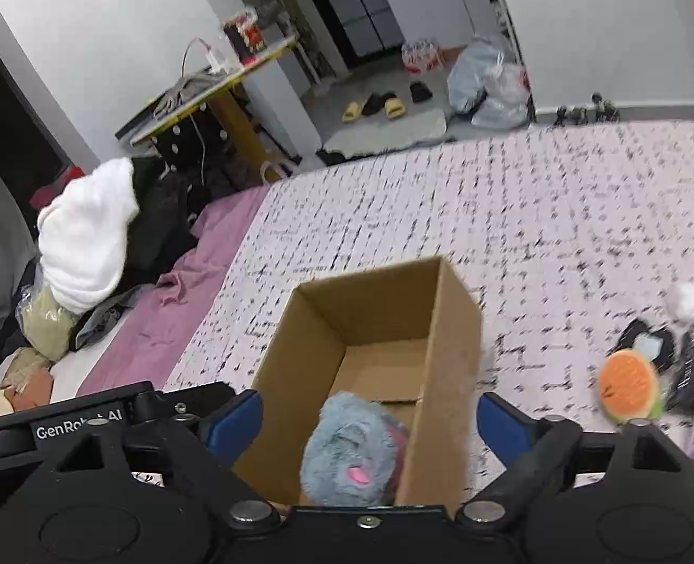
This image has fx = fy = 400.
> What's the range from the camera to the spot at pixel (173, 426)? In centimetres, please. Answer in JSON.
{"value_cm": 8.5}
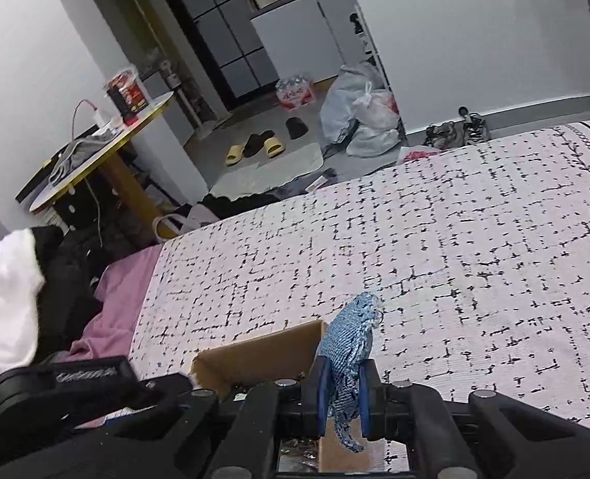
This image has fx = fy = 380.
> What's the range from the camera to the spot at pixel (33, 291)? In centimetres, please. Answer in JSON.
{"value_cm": 69.0}
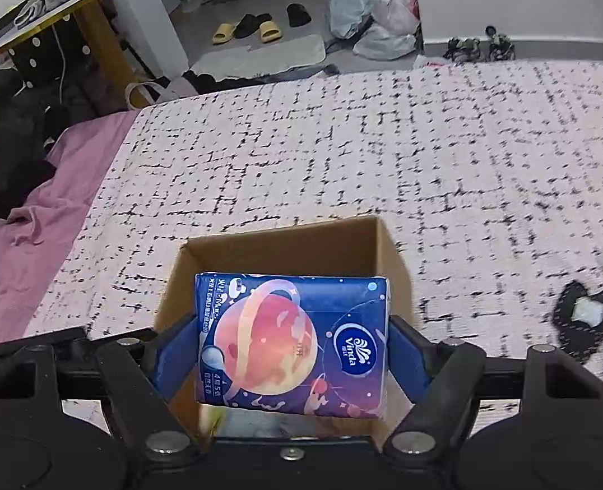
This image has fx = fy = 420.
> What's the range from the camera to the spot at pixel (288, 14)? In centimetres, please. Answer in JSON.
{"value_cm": 193.0}
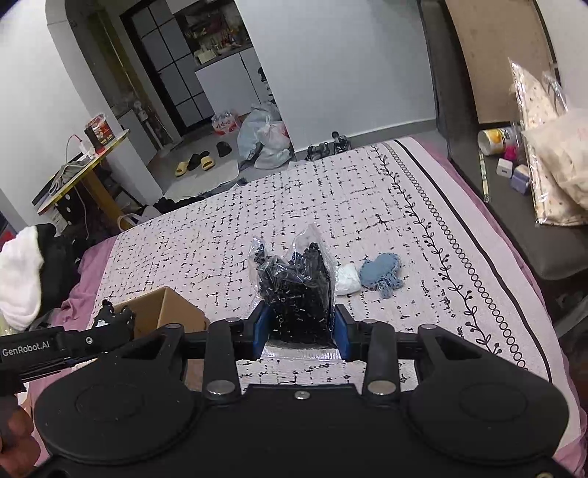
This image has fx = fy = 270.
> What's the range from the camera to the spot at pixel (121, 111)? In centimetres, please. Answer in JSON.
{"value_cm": 226.1}
